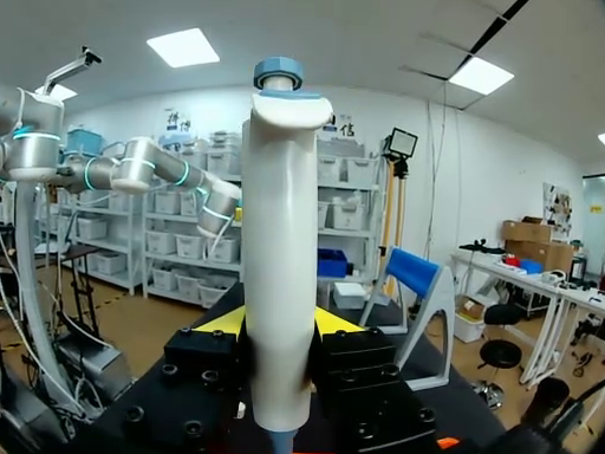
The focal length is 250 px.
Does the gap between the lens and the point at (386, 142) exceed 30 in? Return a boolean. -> true
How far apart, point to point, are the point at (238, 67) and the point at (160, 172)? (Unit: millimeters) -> 2201 mm
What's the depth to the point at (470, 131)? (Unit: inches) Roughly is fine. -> Close to 104 in.
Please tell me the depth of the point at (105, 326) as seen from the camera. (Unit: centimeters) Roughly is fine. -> Estimated at 151 cm.
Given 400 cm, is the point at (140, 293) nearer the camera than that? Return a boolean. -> true
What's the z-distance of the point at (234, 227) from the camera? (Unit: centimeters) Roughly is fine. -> Roughly 263 cm from the viewpoint.
